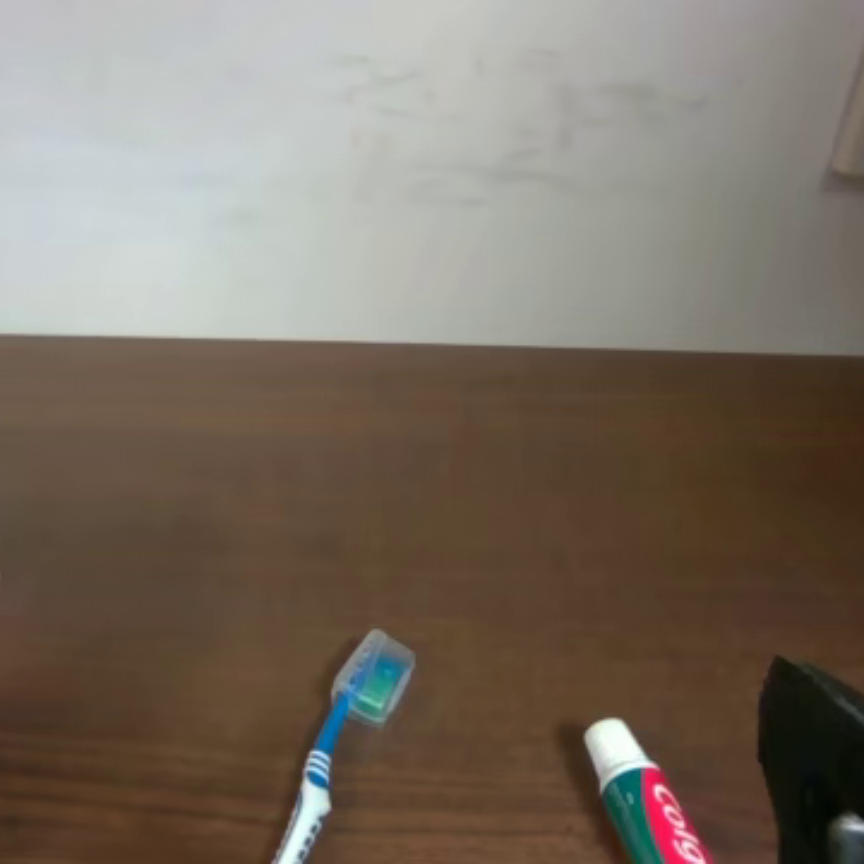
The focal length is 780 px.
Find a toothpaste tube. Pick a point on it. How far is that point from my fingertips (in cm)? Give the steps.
Where the fingertips would meet: pixel (325, 715), depth ≈ 9.5 cm
Toothpaste tube: pixel (651, 819), depth ≈ 24.6 cm
Ahead = object depth - fingertip depth = 24.6 - 9.5 = 15.1 cm
Right of the fingertips ≈ 10.4 cm
Down from the fingertips ≈ 8.9 cm
Total distance = √(ahead² + right² + down²) = √(15.1² + 10.4² + 8.9²) = 20.4 cm
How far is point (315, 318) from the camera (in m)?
0.63
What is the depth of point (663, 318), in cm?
61.4
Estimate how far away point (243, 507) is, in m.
0.43
